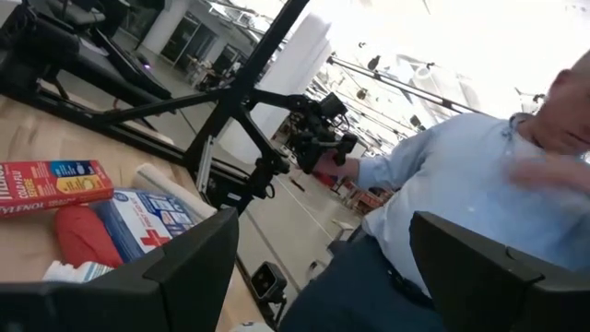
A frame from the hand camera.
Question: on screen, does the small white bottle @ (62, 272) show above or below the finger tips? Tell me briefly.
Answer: The small white bottle @ (62, 272) appears below the finger tips in the photo.

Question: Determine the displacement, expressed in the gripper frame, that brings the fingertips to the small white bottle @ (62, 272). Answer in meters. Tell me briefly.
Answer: 0.221 m left, 0.121 m down and 0.120 m forward, gripper frame.

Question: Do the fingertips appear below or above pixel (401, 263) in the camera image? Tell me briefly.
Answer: The fingertips appear above pixel (401, 263) in the camera image.

